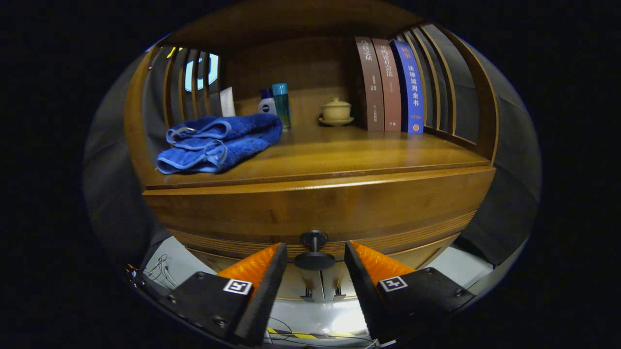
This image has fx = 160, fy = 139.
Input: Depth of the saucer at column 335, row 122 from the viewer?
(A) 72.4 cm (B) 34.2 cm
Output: B
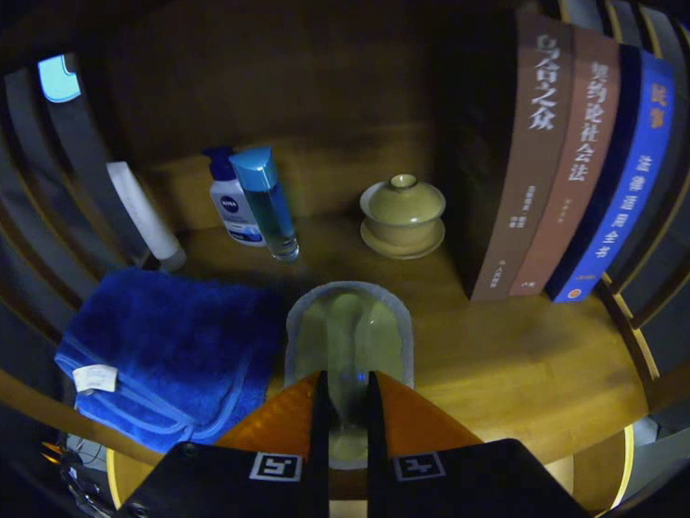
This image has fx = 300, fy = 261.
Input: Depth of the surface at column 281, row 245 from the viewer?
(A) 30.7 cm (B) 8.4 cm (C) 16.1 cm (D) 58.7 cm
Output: A
